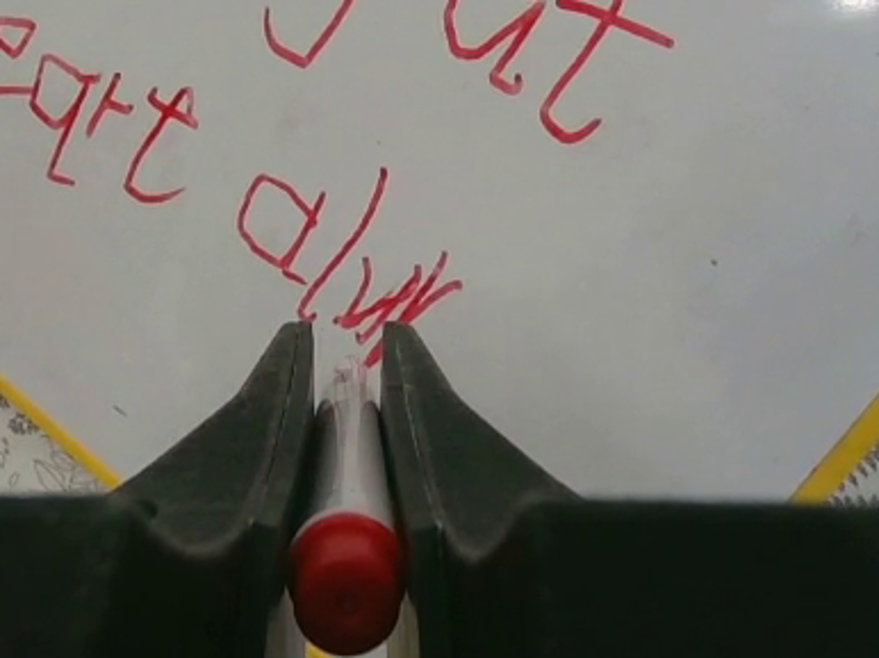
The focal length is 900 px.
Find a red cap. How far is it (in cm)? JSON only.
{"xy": [347, 561], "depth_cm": 7.8}
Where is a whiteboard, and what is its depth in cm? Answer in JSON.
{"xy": [549, 23], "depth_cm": 22.0}
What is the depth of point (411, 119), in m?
0.239
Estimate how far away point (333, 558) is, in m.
0.078
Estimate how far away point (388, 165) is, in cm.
24.4
